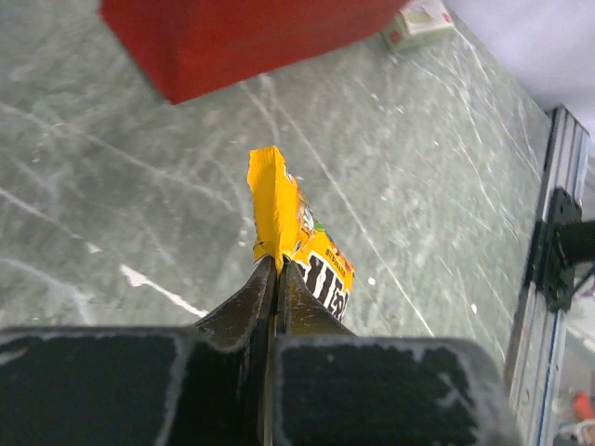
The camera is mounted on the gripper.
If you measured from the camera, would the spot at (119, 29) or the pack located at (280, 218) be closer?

pack located at (280, 218)

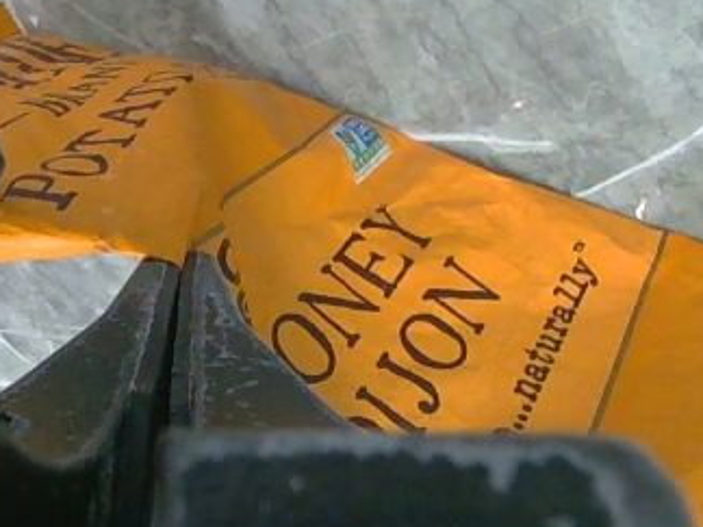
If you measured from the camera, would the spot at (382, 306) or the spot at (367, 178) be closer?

spot at (382, 306)

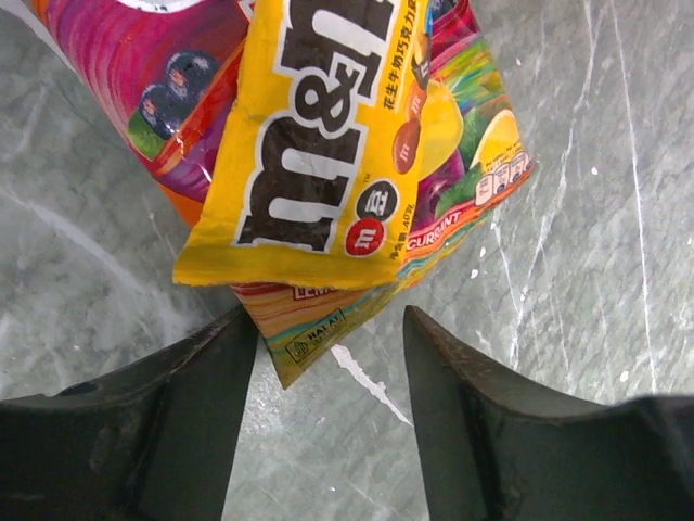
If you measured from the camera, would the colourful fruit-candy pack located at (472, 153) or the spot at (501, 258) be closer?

colourful fruit-candy pack located at (472, 153)

